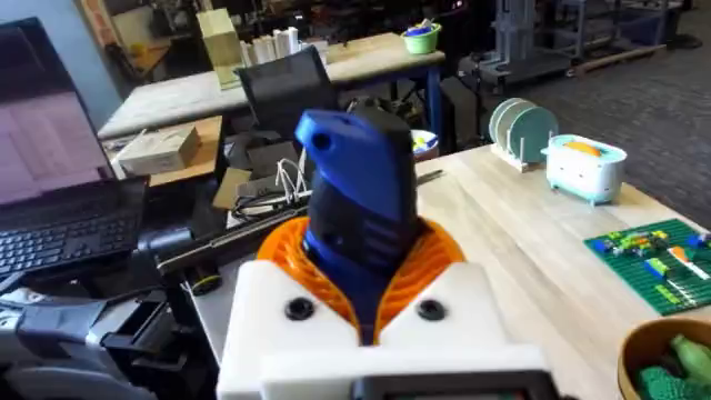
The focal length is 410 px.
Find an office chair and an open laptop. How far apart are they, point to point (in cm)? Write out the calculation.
Office chair: pixel (282, 82), depth ≈ 198.8 cm
Open laptop: pixel (67, 211), depth ≈ 96.0 cm
Difference across the image ≈ 66.6 cm
Depth difference = 198.8 − 96.0 = 102.8 cm
Total distance = √(difference across the image² + depth difference²) = √(66.6² + 102.8²) = 122.5 cm
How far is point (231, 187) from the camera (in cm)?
117.8
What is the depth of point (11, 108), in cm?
89.5
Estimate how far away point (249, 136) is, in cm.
199.1
